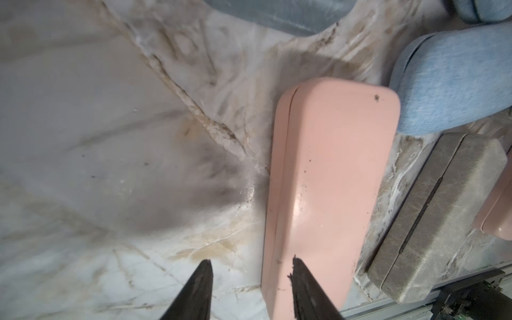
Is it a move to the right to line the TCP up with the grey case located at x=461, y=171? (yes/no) yes
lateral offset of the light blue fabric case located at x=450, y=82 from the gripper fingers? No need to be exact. 12 centimeters to the right
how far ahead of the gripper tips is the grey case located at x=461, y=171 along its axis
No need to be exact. 7 centimeters
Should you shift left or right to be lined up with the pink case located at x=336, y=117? right
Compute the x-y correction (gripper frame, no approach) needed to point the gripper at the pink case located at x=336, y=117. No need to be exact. 4 centimeters to the right / 7 centimeters up
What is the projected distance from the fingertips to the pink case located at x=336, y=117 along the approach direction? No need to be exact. 3 centimeters
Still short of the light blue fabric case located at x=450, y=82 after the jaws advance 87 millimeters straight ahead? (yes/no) no
